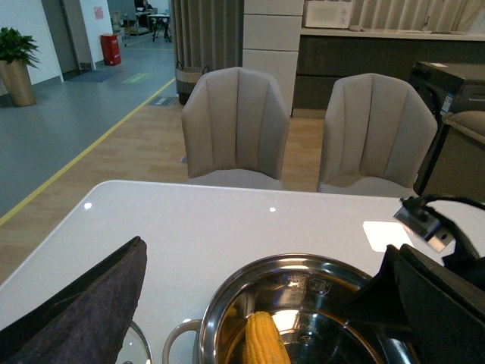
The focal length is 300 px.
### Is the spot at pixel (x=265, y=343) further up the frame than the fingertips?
No.

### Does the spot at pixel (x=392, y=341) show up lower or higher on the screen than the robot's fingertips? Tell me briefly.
The spot at pixel (x=392, y=341) is lower in the shot.

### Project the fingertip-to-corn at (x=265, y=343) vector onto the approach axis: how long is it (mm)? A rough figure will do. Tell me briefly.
Approx. 134 millimeters.

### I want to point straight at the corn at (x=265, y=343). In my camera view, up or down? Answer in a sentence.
Move down in the image.

